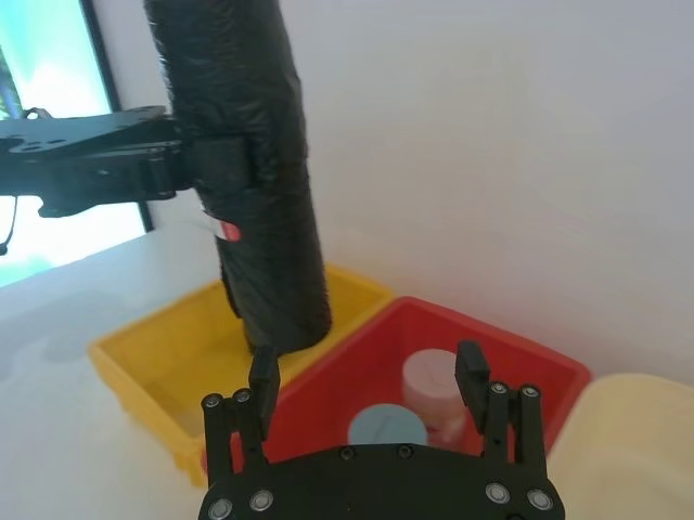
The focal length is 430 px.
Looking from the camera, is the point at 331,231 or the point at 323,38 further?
the point at 331,231

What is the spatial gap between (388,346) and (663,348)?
232mm

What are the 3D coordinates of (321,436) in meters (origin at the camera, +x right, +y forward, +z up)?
(-0.023, 0.361, -0.150)

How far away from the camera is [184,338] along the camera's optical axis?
456 mm

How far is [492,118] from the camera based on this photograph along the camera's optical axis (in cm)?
35.9

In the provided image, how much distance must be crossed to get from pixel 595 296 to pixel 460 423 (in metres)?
0.164

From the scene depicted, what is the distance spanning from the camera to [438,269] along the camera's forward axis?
18.24 inches

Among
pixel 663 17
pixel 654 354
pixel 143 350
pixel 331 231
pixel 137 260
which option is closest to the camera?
pixel 663 17

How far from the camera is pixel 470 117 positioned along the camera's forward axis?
372 mm

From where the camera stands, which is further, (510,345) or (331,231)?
(331,231)

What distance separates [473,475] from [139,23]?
0.710 m

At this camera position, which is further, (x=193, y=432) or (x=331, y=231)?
(x=331, y=231)

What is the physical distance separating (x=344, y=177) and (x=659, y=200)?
0.307 m

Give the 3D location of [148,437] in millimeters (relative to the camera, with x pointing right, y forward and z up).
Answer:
(-176, 369, -155)

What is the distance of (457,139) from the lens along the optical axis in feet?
1.275

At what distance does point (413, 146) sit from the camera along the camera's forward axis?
42.3cm

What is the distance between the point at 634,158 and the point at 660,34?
0.079m

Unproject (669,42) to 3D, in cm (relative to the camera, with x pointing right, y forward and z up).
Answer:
(19.9, 26.3, 13.5)

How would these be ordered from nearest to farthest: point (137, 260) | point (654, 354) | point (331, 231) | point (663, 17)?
point (663, 17) → point (654, 354) → point (331, 231) → point (137, 260)

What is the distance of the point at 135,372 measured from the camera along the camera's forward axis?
1.384 ft

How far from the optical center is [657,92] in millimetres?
277

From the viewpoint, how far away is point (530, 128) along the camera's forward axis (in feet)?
1.119
